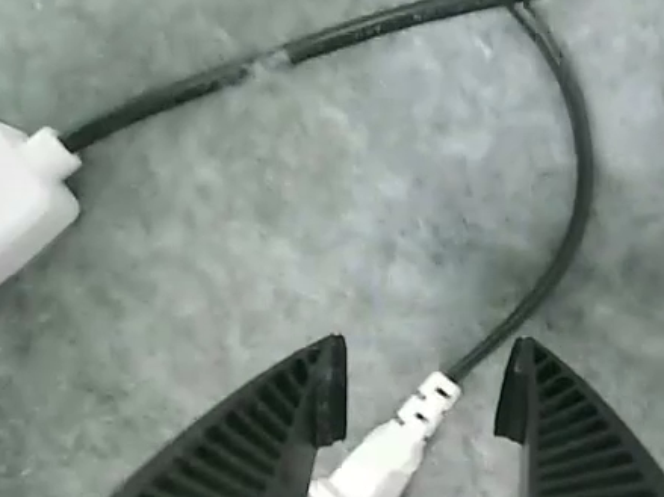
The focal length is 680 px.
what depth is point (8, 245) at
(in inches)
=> 6.3 in.
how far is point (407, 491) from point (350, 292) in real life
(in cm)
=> 5.0 cm.
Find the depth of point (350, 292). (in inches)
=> 6.5 in.
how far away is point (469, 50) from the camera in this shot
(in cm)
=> 15.7 cm.
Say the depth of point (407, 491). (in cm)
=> 16.3 cm.
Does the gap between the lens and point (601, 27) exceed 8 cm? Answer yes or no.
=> Yes.
